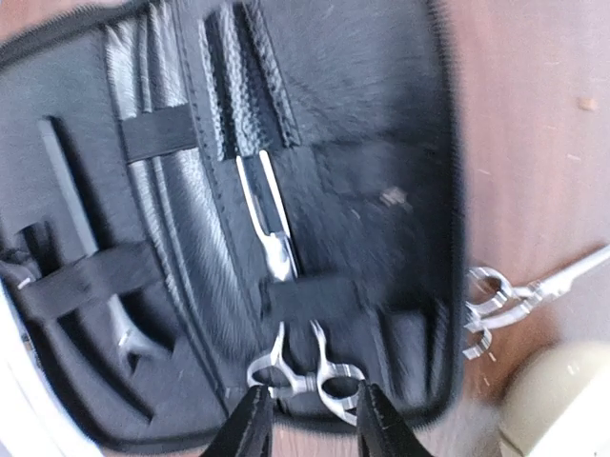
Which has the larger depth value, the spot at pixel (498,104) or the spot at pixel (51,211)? The spot at pixel (498,104).
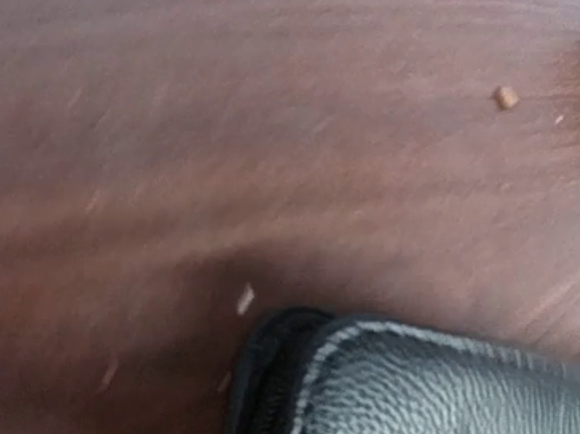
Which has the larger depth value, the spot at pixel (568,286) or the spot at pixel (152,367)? The spot at pixel (568,286).
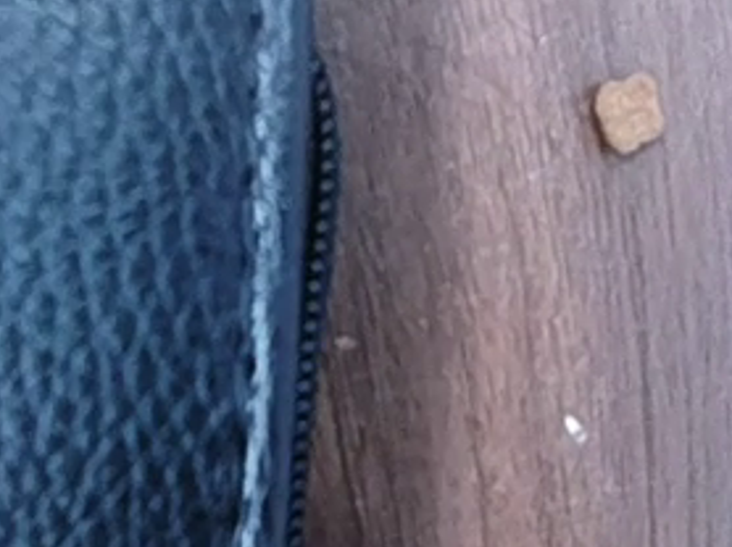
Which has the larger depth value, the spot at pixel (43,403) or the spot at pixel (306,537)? The spot at pixel (306,537).
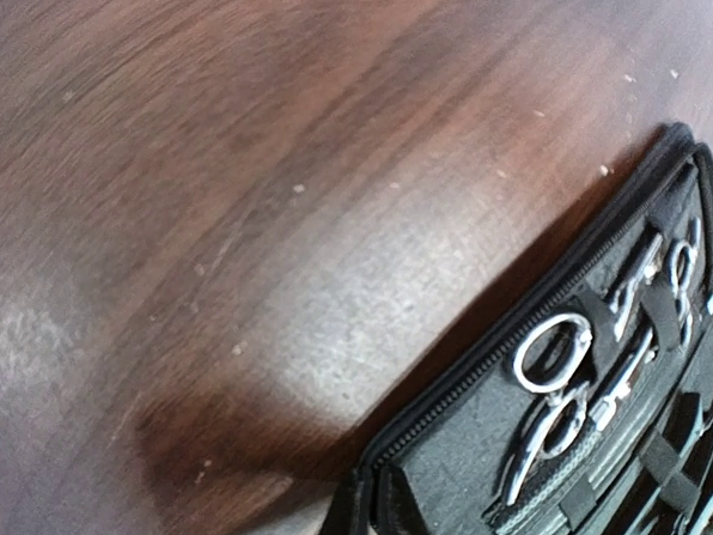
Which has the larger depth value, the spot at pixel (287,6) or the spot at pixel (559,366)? The spot at pixel (559,366).
